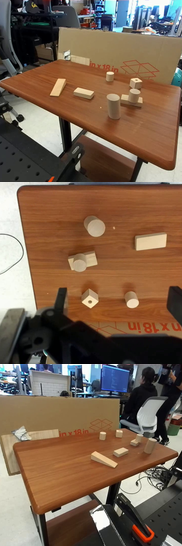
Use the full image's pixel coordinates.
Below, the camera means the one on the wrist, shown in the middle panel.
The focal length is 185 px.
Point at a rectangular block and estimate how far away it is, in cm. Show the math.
Position in the image: (150, 241)
Edge pixels: (135, 243), (166, 239)
Size in the image = √((166 - 135)² + (243 - 239)²) = 31 px
True size ≈ 6.3 cm
Depth = focal length × true size / size in the image = 185 × 6.3 / 31 = 37.6 cm
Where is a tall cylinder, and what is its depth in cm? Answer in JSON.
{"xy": [96, 227], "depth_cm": 32.6}
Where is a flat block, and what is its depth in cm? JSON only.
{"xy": [91, 258], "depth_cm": 40.3}
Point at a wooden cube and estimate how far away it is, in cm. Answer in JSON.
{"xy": [90, 298], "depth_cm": 44.6}
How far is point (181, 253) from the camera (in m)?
0.413
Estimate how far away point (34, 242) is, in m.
0.403
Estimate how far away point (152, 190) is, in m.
0.350
